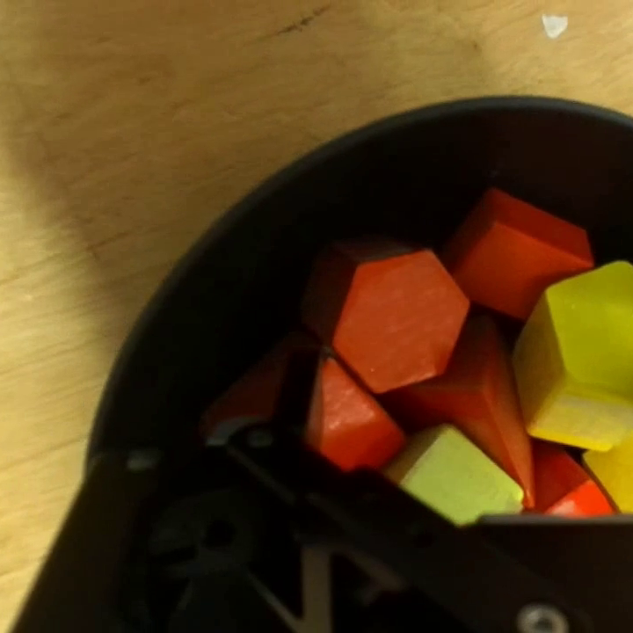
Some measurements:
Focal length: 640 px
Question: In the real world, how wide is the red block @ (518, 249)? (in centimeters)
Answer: Approx. 3.0 cm

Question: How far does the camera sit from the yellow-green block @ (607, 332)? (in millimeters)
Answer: Approx. 162 mm

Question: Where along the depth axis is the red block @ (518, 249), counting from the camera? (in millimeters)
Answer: Approx. 165 mm

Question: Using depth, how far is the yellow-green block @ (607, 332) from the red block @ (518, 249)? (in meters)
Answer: Approx. 0.031 m

